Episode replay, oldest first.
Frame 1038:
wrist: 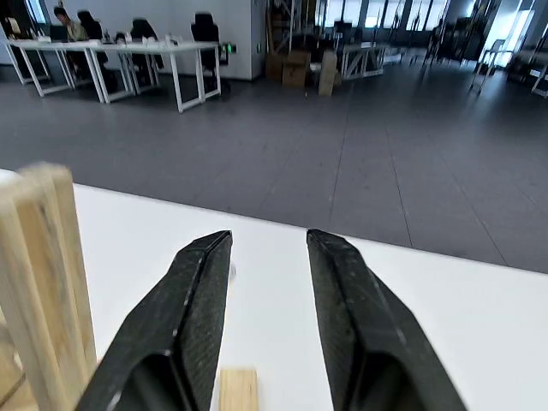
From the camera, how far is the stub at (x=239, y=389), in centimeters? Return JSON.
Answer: {"estimate_cm": 24.4}
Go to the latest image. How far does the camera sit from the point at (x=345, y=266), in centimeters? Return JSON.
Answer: {"estimate_cm": 6.7}
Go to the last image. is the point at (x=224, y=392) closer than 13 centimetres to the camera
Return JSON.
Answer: {"estimate": false}
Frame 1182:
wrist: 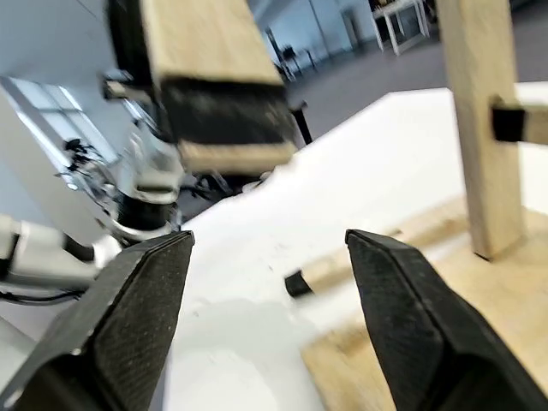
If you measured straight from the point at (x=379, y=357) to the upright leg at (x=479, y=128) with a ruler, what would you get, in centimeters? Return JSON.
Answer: {"estimate_cm": 18.0}
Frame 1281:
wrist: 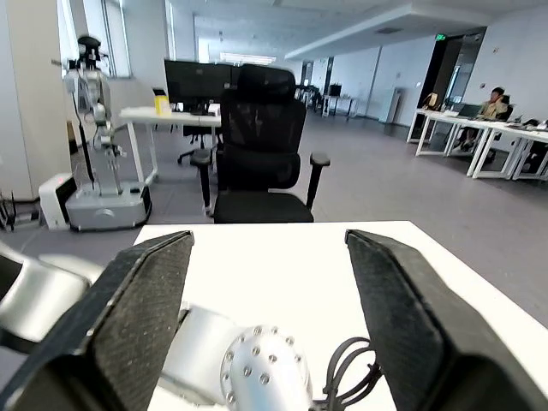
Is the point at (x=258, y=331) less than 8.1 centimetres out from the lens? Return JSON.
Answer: {"estimate": false}
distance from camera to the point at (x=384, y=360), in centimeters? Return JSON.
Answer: {"estimate_cm": 7.2}
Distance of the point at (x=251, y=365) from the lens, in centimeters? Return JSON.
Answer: {"estimate_cm": 16.8}
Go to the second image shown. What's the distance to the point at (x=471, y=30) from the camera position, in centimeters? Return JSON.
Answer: {"estimate_cm": 15.8}
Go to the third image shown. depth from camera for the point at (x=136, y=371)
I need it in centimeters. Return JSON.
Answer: {"estimate_cm": 6.3}
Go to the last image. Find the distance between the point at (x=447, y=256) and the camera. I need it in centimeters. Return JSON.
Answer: {"estimate_cm": 61.1}
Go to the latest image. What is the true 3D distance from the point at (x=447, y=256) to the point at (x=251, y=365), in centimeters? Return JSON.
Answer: {"estimate_cm": 61.4}
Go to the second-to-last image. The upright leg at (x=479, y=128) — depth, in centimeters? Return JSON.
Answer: {"estimate_cm": 17.6}
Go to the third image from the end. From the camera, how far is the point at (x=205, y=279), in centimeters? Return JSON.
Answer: {"estimate_cm": 6.7}
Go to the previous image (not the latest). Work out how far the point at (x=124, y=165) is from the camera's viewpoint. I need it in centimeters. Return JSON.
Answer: {"estimate_cm": 27.4}
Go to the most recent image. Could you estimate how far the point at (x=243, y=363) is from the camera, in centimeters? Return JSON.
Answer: {"estimate_cm": 17.1}
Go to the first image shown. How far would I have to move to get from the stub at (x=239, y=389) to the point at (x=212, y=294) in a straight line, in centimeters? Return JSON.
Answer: {"estimate_cm": 22.2}
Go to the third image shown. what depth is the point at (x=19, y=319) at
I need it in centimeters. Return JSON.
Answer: {"estimate_cm": 17.2}
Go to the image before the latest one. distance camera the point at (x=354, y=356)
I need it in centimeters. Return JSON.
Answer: {"estimate_cm": 20.4}
